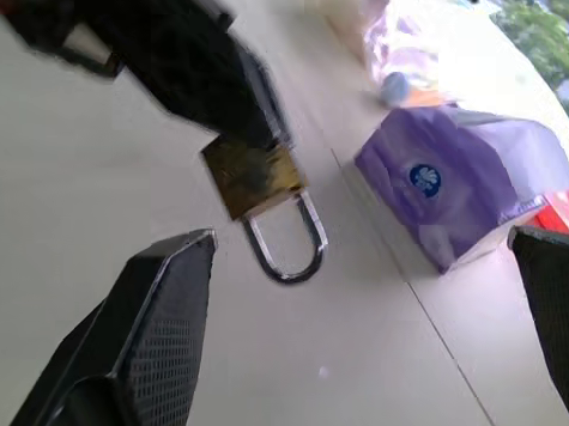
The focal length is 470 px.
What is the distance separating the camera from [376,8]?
0.44 m

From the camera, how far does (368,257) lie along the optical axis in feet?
1.03

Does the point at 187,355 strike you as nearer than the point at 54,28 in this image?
Yes

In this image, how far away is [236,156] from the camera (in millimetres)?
154

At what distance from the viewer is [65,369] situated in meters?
0.06

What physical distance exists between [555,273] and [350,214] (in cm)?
25.3

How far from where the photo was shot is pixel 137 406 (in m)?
0.06

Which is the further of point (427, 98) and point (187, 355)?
point (427, 98)

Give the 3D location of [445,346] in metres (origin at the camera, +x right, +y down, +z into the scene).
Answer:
(0.099, 0.083, 0.288)

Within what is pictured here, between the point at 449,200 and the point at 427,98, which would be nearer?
the point at 449,200

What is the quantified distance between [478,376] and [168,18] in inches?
10.29

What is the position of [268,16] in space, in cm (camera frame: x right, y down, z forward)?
(-1.6, -20.4, 49.6)

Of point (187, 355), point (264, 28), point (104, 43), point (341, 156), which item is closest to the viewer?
point (187, 355)

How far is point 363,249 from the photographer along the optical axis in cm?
31.8

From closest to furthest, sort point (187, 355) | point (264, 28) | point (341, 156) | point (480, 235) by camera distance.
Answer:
point (187, 355) < point (480, 235) < point (341, 156) < point (264, 28)

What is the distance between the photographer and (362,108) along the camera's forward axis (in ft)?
1.46

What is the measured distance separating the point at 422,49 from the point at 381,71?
0.133 ft

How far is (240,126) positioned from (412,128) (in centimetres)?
21.1

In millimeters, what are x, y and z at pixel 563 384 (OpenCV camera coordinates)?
(49, 30, 81)

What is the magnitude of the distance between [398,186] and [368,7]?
20.7 centimetres

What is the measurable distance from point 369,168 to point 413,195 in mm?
43

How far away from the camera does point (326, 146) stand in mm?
382

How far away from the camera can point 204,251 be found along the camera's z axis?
0.10 m
